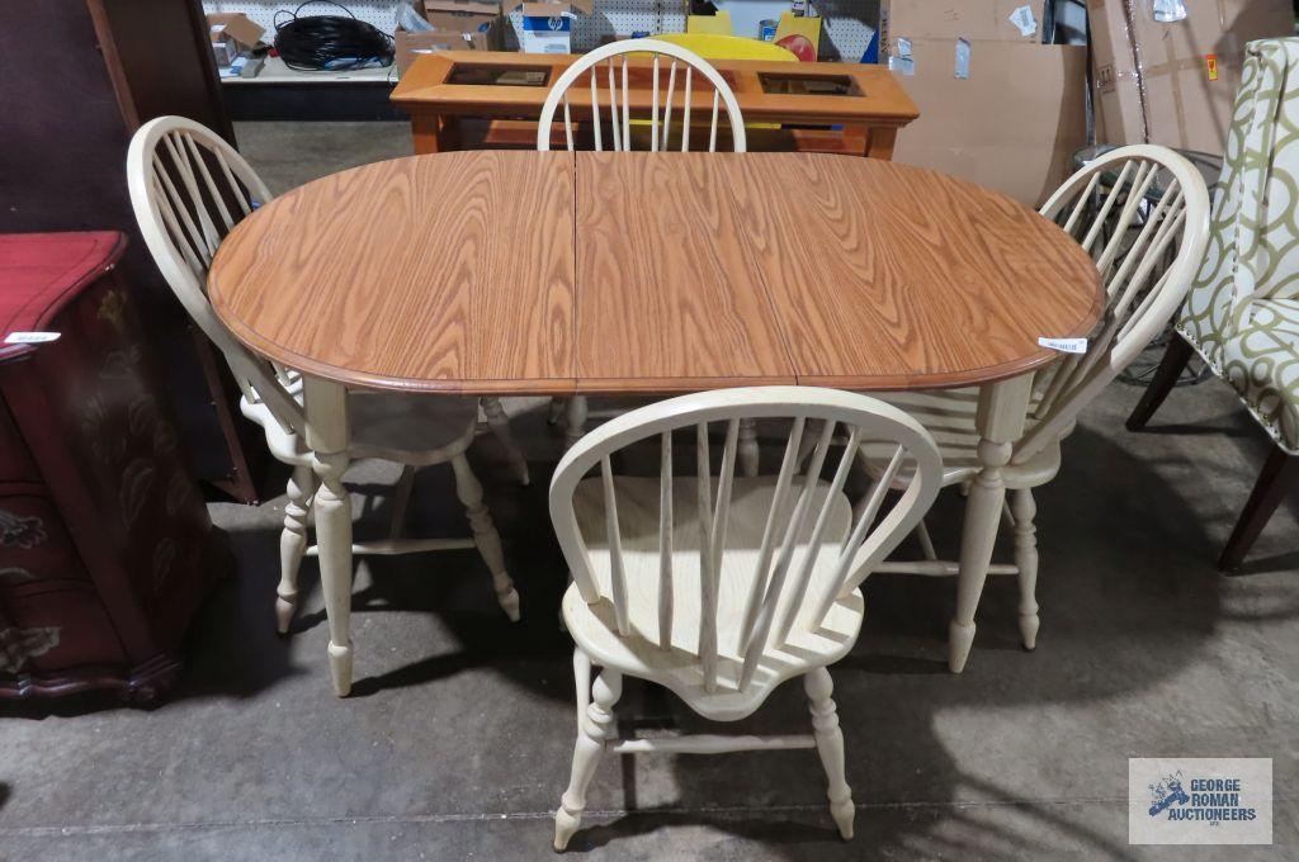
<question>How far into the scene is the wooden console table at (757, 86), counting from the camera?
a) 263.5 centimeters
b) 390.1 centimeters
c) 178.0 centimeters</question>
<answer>a</answer>
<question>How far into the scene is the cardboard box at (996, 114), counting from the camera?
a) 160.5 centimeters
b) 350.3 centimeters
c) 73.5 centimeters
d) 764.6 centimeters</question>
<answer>b</answer>
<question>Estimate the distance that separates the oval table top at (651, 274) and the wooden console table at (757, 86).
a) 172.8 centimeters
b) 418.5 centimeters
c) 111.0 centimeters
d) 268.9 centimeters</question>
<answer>c</answer>
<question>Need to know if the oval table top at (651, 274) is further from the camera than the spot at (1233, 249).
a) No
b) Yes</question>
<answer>a</answer>
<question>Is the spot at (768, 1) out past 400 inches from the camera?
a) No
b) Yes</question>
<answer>a</answer>
